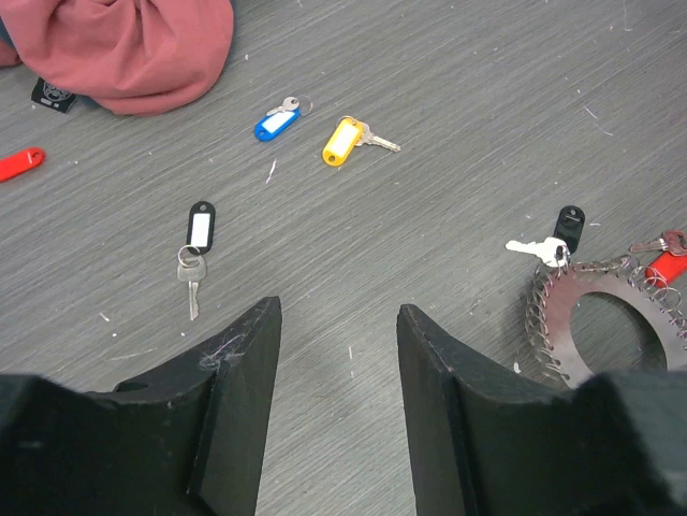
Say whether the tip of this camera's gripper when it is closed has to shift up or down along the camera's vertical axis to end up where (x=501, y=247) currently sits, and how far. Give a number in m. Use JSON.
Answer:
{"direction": "up", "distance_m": 0.028}

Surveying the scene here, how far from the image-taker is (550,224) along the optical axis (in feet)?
1.231

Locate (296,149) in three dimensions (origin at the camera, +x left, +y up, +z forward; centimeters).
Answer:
(4.3, 10.0, 38.3)

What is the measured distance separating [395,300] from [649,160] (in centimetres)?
28.0

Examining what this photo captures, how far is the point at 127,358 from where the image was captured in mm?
337

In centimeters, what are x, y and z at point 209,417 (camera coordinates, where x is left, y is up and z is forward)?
(2.3, -2.7, 7.2)

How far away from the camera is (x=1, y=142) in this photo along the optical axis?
376 millimetres

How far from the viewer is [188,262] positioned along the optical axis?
0.355 meters

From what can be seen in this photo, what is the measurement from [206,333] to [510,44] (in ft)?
1.313

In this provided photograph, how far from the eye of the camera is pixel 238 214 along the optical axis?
368mm

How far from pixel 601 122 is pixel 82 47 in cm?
47.4

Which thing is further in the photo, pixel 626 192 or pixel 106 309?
pixel 626 192

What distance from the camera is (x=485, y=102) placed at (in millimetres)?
401

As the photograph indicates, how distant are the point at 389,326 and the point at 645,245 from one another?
0.244m

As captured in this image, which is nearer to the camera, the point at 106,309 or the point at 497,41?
the point at 106,309

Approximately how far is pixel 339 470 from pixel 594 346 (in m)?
0.234

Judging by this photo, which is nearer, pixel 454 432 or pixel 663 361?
pixel 454 432

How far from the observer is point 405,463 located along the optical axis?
1.069 ft

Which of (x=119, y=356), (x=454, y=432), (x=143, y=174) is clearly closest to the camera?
(x=454, y=432)

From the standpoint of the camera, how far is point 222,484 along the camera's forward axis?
0.080 meters

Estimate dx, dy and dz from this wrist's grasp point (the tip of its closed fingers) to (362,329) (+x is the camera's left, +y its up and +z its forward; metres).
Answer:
(-0.017, -0.040, 0.199)

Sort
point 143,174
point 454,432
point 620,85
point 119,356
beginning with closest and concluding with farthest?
point 454,432
point 119,356
point 143,174
point 620,85

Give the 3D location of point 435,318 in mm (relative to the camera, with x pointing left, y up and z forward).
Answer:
(-77, -49, 352)

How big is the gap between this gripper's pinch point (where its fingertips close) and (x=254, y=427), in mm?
53

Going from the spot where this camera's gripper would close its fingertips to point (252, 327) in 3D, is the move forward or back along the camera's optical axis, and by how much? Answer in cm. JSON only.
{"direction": "back", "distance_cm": 3.9}

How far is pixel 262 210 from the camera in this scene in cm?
36.9

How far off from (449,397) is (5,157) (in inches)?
17.87
